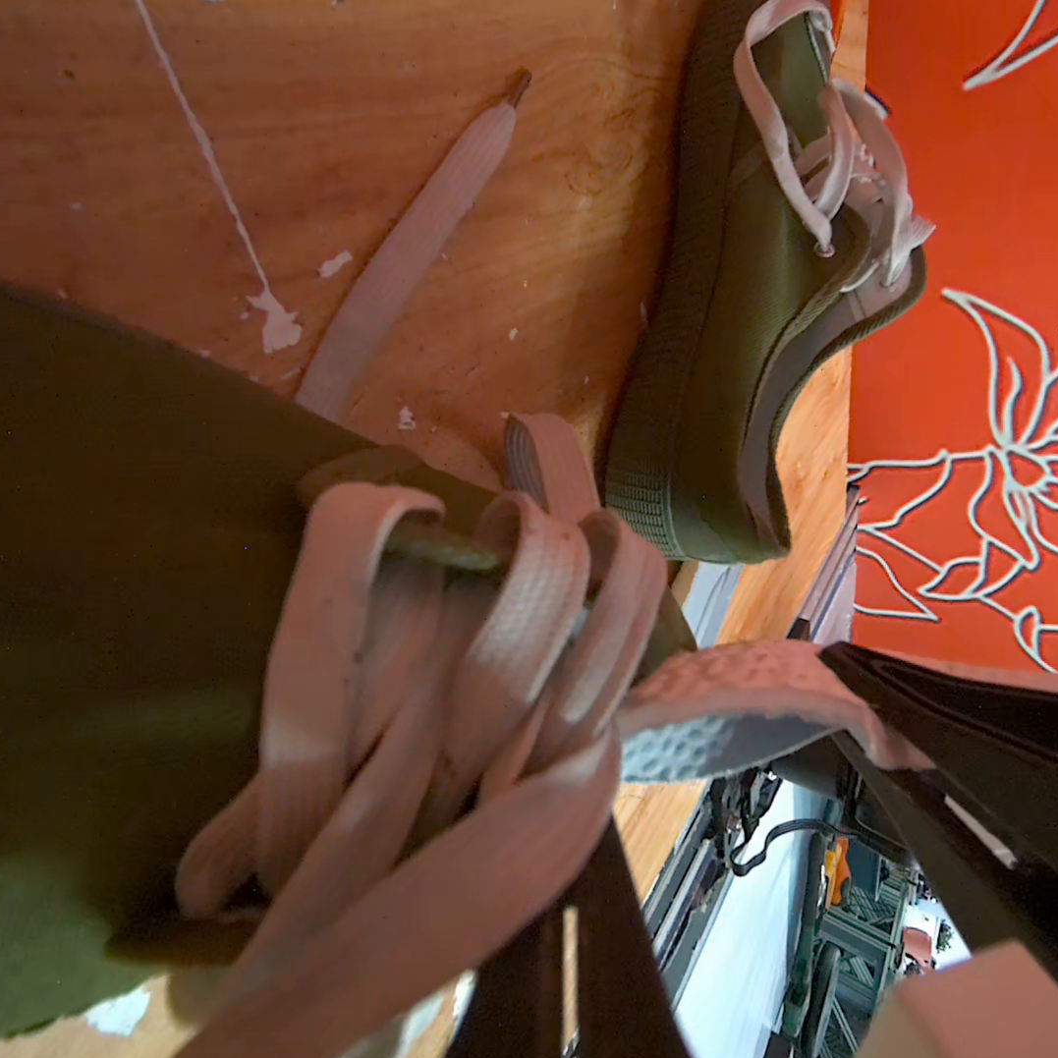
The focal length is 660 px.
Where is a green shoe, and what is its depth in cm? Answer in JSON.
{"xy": [797, 260], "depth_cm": 25.6}
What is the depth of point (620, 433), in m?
0.264
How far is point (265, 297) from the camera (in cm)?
14.7
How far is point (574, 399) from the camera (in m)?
0.251
